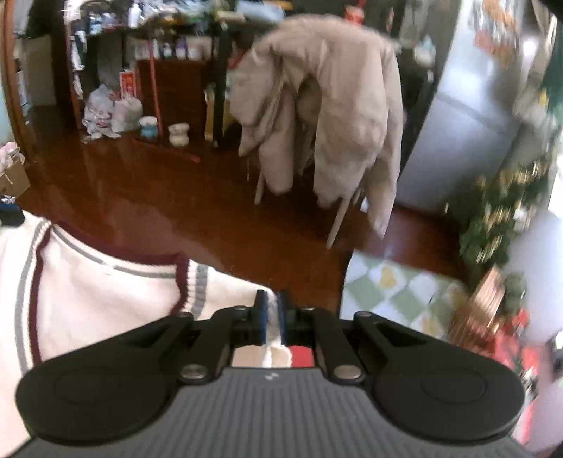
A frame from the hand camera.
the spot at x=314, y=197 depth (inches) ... 47.6
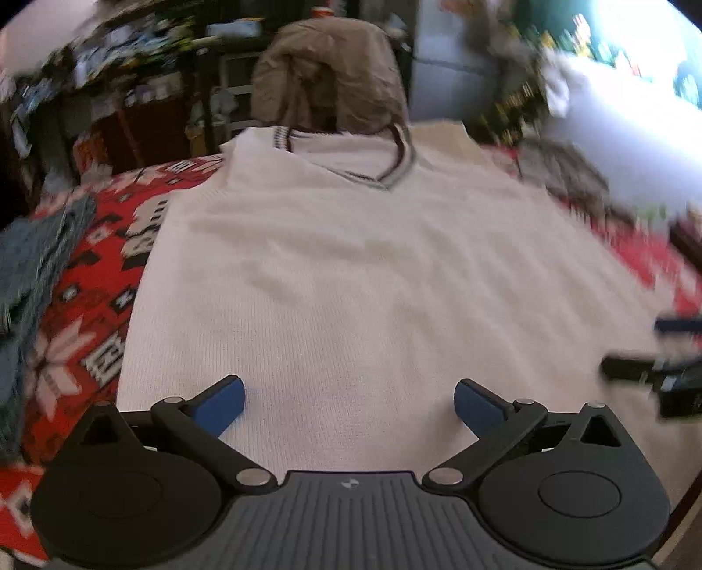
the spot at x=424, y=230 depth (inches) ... 10.3
